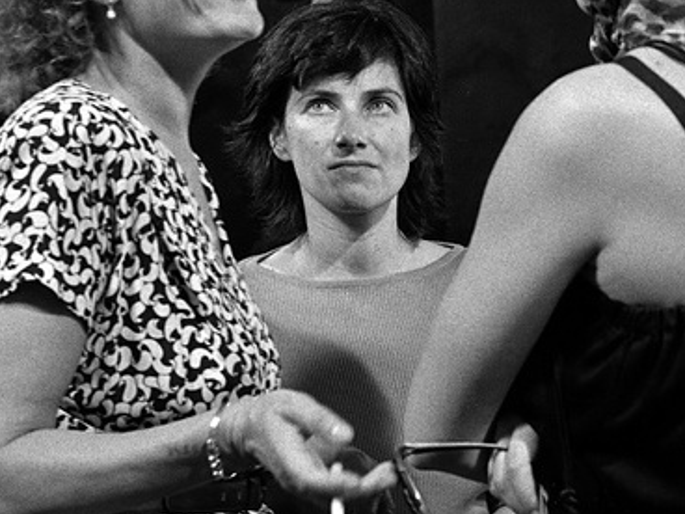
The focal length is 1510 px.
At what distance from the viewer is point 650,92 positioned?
115 cm

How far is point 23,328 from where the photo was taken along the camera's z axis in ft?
4.03

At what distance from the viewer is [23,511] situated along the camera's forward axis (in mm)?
1228

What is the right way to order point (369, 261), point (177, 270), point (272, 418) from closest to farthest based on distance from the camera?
1. point (272, 418)
2. point (177, 270)
3. point (369, 261)

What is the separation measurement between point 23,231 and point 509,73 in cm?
329

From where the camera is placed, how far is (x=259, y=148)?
87.3 inches

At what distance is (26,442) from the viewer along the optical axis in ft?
4.00

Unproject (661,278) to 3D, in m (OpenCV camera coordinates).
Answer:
(0.25, 0.02, 1.17)

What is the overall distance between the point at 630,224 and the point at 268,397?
0.31 meters

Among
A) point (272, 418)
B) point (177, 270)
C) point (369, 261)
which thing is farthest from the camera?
point (369, 261)

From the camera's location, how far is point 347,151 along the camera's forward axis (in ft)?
6.81

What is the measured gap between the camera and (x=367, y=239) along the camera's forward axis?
2.13 m

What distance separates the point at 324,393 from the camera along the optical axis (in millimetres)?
2026

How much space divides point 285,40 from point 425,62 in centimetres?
20

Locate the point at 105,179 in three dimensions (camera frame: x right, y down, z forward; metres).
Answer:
(-0.21, -0.07, 1.31)

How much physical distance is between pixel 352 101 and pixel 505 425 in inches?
35.4

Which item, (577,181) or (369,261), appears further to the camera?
(369,261)

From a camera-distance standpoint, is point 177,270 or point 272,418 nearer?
point 272,418

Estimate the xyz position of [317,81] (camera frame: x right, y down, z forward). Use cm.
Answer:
(-4, -25, 211)

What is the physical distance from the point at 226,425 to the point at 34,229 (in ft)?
0.75

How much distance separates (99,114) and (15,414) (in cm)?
28

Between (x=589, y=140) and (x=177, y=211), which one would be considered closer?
(x=589, y=140)

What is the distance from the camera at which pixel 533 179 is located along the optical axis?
1162mm
